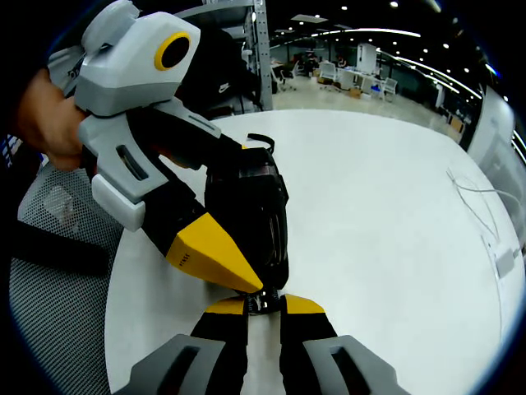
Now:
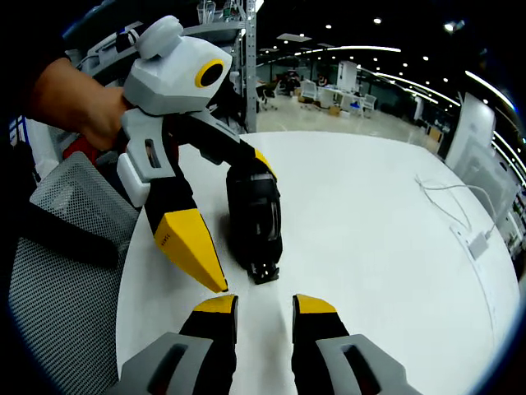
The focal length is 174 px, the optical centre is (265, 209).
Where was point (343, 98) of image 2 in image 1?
[363, 80]
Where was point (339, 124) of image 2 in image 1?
[359, 107]
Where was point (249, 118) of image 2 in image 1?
[264, 97]
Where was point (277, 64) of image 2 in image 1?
[294, 45]
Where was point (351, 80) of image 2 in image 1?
[371, 62]
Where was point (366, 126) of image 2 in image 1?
[387, 110]
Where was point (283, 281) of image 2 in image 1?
hidden
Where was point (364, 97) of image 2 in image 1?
[385, 80]
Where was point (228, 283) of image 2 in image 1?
hidden
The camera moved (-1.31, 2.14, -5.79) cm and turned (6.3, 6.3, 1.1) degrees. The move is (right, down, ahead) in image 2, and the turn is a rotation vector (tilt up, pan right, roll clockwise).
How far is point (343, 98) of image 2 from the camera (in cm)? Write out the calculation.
Same point in image 1: (363, 80)
Lens distortion: too large to triangulate
Depth ≈ 331.2 cm
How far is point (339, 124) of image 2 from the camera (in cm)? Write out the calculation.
Same point in image 1: (359, 107)
Lens distortion: too large to triangulate
Depth ≈ 286.5 cm
